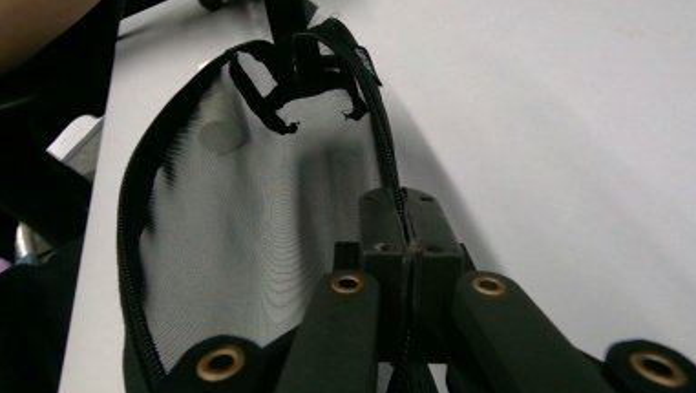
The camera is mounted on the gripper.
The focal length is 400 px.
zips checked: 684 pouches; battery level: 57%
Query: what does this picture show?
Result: a black-edged mesh pouch with a zipper on a white table, with a dark gripper closed on its edge.
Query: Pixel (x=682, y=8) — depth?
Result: The depth is 9.2 inches.
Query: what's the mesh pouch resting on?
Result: a white table
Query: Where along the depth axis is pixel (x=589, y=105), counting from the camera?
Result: It's roughly 8.3 inches from the lens.
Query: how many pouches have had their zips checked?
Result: 684 pouches
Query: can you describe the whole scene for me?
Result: a see-through mesh pouch with black zippered edging is on a white tabletop, and the dark gripper jaws at the bottom are pinching its edge. the gripper's links have brass-coloured rings at their joints. on the left, past the table's edge, it's mostly dark, with a bit of someone's skin in the top corner.
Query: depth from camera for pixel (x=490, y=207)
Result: I'd estimate 7.6 inches.
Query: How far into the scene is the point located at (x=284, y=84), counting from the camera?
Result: Around 8.5 inches.
